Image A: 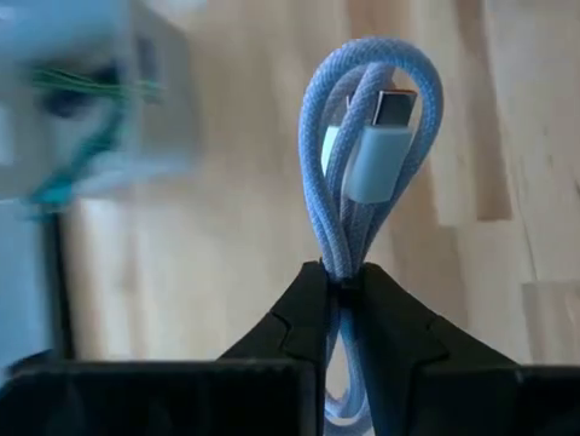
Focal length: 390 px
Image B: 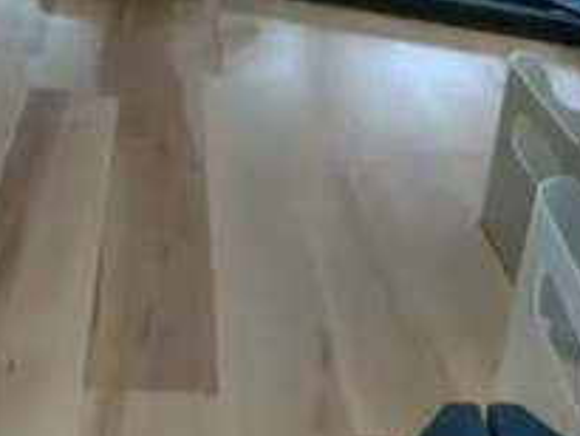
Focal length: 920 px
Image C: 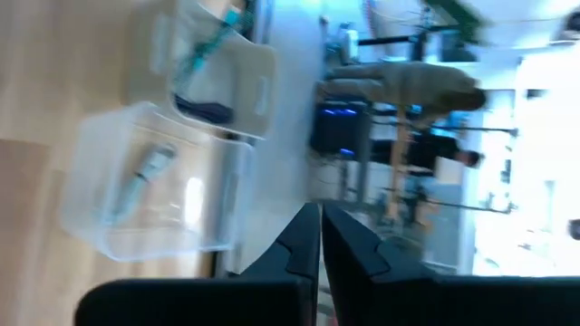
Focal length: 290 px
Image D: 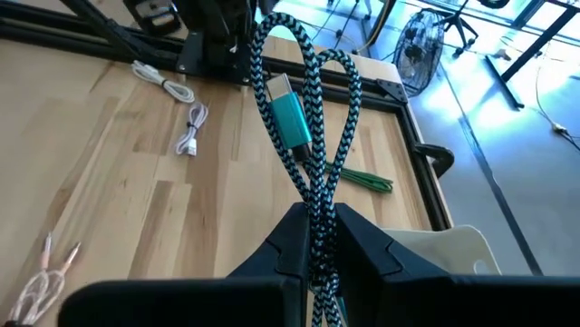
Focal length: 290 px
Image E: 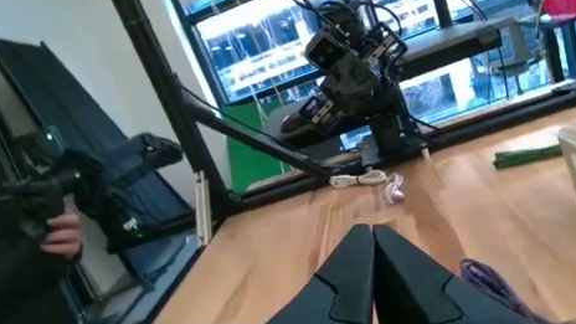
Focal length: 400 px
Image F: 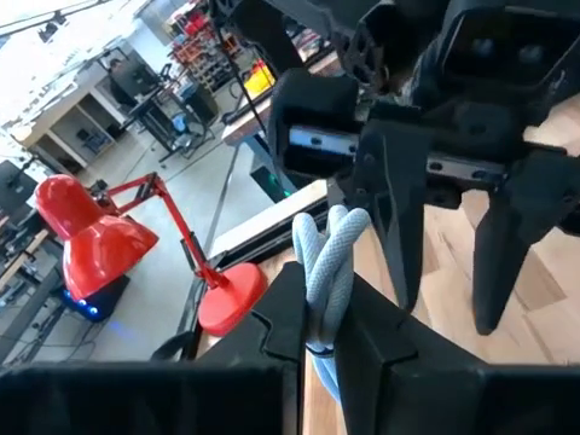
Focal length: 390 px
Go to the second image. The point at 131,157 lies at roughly 44.8 cm from the camera.
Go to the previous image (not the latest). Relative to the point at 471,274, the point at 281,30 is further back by 296.1 cm.
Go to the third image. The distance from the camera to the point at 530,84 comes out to 309.8 cm.
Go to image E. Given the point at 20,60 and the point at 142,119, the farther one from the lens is the point at 142,119.
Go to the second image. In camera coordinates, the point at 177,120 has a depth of 49.3 cm.
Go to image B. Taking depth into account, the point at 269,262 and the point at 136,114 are 13.9 cm apart.
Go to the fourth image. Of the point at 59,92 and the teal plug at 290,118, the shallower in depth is the teal plug at 290,118.
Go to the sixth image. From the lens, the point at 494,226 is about 17.6 cm away.
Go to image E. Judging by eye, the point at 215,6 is 332.2 cm from the camera.
